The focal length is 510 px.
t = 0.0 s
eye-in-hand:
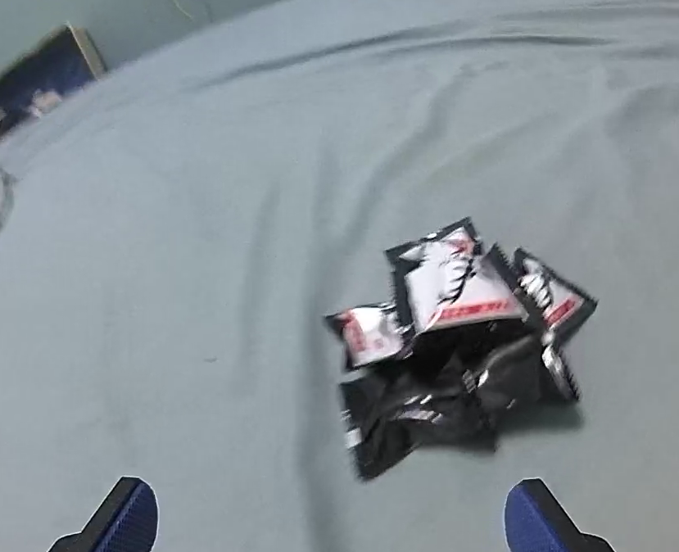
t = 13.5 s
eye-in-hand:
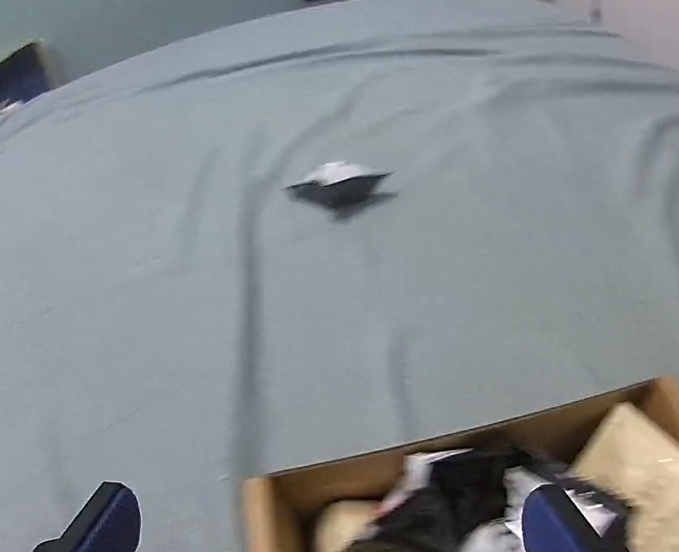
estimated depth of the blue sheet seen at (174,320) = 328 millimetres
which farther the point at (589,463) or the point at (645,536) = The point at (589,463)
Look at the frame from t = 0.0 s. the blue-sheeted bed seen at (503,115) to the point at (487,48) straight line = 137 millimetres
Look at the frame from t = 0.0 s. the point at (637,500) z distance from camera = 184 millimetres
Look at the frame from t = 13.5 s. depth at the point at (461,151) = 436 millimetres
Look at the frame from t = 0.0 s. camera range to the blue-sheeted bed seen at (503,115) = 392 millimetres
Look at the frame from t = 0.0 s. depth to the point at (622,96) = 377 millimetres
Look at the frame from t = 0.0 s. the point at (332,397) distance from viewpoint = 261 millimetres
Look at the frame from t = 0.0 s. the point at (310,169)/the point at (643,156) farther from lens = The point at (310,169)
